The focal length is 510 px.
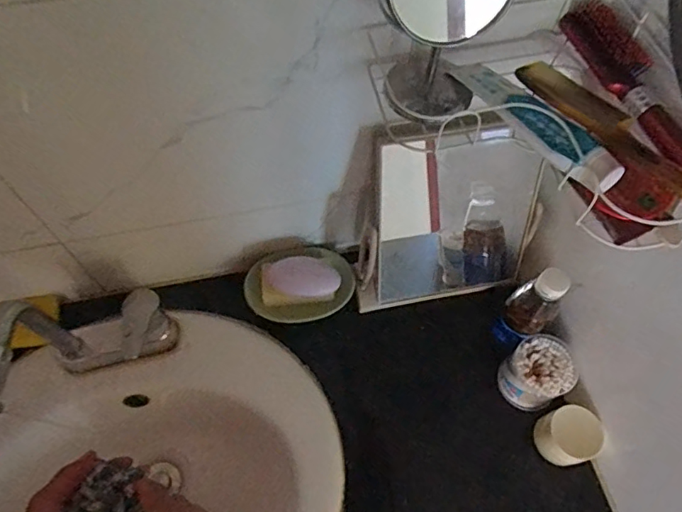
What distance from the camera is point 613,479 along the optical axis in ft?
1.954

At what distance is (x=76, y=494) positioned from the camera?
49.4cm

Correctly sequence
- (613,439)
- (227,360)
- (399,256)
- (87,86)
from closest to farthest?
(87,86) → (613,439) → (227,360) → (399,256)

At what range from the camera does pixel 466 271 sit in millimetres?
767

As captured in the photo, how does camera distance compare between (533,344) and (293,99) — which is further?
(533,344)

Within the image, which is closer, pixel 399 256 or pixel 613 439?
pixel 613 439

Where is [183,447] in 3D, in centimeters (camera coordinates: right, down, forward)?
(-23.2, 28.4, 75.6)

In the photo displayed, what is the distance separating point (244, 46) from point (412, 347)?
1.469 feet

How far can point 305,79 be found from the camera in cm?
47.3

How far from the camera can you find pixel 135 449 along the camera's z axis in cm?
72.0

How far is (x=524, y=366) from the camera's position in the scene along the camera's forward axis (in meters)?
0.627

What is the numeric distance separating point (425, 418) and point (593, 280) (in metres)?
0.269

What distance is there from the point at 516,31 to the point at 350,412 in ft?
1.581

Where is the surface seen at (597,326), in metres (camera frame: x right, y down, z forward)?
(0.310, 0.085, 0.616)

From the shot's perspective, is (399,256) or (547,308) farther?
(399,256)

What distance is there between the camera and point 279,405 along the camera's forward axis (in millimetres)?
667

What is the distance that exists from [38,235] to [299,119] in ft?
1.136

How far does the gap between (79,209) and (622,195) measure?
1.779ft

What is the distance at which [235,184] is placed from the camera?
0.591 m

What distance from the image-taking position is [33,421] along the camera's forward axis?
64.2 cm

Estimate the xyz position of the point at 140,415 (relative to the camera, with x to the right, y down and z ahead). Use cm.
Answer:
(-27.5, 21.8, 70.2)

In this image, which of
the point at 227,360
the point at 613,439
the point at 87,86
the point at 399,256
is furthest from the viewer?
the point at 399,256

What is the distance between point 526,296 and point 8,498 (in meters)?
0.674
